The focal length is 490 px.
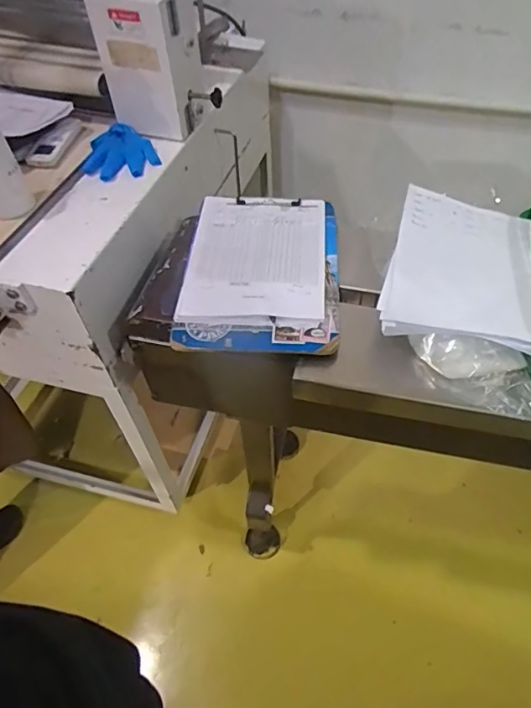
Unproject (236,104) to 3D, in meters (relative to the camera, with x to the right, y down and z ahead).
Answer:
(-0.064, -0.571, 1.128)

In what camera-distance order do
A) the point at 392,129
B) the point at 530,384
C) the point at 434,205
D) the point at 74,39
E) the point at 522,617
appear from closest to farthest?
1. the point at 530,384
2. the point at 434,205
3. the point at 74,39
4. the point at 522,617
5. the point at 392,129

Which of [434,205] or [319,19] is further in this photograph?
[319,19]

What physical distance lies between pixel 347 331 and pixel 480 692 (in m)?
1.040

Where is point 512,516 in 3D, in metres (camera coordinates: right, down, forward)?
(0.743, 0.487, 1.399)

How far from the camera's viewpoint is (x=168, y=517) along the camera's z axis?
4.719 ft

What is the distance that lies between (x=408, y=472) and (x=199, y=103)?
112.0cm

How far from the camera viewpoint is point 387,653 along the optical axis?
1214 mm

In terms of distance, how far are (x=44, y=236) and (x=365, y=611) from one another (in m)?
1.165

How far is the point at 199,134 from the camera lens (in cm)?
97.0

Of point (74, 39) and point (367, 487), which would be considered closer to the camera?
point (74, 39)

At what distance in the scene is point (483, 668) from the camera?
1.202 meters

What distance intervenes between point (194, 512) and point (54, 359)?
77.4cm

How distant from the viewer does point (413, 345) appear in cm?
68.1

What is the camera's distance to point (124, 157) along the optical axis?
84.4cm

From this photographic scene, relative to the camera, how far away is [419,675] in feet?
3.851

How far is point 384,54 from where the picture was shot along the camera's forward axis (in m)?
1.410

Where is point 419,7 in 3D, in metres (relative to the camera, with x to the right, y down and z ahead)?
(0.427, -0.959, 1.321)

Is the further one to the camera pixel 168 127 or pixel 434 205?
pixel 168 127

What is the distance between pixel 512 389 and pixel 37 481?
4.368ft

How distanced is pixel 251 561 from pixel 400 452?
542mm

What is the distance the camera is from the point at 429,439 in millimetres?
1107

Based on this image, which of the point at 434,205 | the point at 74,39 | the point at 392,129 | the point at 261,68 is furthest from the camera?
the point at 392,129
